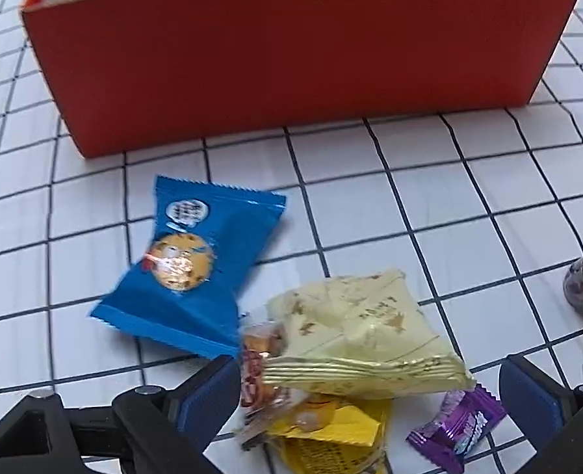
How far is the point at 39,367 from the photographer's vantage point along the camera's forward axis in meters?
0.210

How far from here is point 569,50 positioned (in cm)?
32.6

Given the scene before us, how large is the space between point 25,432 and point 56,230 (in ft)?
0.608

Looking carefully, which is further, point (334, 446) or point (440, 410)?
point (440, 410)

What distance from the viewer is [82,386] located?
0.206m

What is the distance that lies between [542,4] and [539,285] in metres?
0.149

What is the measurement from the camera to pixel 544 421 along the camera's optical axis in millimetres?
95

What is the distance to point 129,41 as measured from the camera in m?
0.203

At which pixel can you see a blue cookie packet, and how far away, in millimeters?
(188, 268), 197 millimeters

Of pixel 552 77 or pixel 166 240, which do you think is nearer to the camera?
pixel 166 240

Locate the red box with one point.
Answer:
(305,54)

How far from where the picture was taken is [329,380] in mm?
160

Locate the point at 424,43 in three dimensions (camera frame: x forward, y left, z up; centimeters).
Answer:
(22.7, -6.5, 9.9)

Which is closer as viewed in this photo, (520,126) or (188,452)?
(188,452)

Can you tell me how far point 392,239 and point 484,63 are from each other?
4.49 inches

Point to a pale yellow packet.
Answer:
(363,333)

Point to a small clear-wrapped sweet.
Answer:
(259, 366)

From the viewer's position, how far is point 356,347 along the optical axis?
158mm

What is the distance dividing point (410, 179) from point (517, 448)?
0.496ft

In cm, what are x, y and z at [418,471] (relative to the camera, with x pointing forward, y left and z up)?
(18.5, -5.1, -10.0)

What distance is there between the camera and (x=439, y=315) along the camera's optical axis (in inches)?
8.71

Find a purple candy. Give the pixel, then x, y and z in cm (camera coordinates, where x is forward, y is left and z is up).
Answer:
(457,428), at (18.5, -6.8, -8.1)

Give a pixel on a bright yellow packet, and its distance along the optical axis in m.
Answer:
(334, 447), 0.161 m
